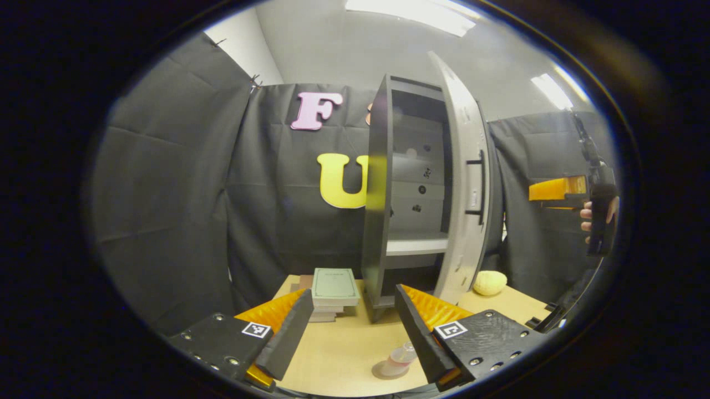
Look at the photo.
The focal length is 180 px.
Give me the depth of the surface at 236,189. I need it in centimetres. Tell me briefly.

Roughly 80.1 centimeters.

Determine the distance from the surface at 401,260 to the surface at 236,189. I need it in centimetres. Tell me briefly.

Roughly 94.1 centimeters.

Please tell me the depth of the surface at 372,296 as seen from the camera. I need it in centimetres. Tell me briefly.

50.2 centimeters.

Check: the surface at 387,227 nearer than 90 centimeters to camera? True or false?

true

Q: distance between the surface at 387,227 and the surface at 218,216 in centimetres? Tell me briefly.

roughly 80.1 centimeters

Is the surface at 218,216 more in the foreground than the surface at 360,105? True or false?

true

